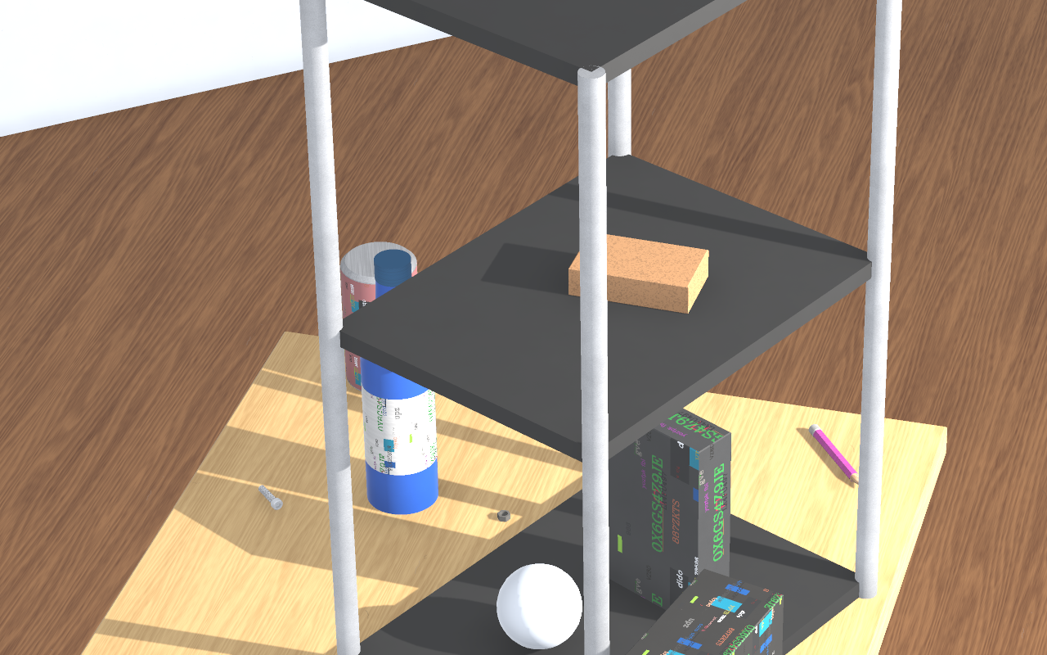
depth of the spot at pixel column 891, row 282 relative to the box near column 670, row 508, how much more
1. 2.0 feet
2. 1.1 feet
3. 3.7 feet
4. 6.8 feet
4.

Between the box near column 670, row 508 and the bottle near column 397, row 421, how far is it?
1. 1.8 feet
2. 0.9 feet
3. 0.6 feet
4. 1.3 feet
2.

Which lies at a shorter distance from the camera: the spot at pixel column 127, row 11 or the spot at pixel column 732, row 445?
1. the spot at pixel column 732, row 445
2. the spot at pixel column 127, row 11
1.

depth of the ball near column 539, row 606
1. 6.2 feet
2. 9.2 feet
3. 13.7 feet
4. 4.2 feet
2.

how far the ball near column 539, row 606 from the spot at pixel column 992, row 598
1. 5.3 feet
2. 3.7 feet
1.

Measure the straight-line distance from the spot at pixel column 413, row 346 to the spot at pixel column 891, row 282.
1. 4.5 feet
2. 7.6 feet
2.

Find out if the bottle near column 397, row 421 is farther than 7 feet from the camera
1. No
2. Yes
2.

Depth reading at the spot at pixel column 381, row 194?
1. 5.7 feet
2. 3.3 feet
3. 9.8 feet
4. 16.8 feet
4.

